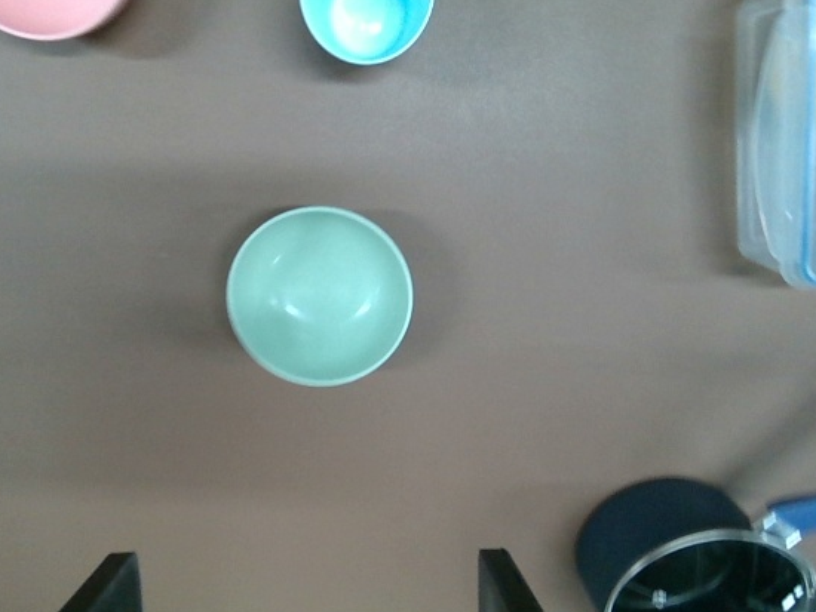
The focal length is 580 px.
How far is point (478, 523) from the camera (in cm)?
55.2
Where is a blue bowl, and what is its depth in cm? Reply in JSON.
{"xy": [364, 27], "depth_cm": 40.1}
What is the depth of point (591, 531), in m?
0.54
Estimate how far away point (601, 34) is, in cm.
40.0
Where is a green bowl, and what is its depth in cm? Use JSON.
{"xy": [321, 279], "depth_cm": 45.9}
